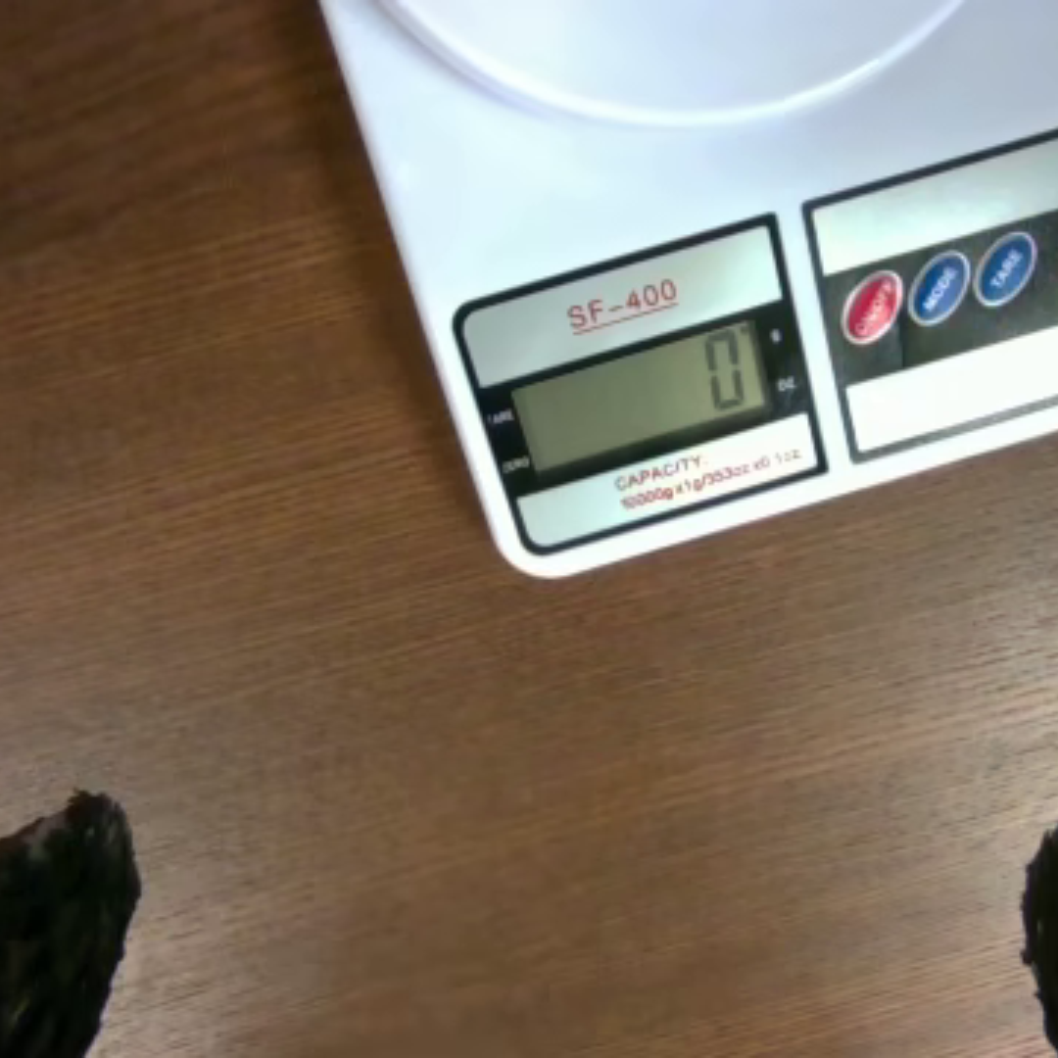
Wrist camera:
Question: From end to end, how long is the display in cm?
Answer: 5

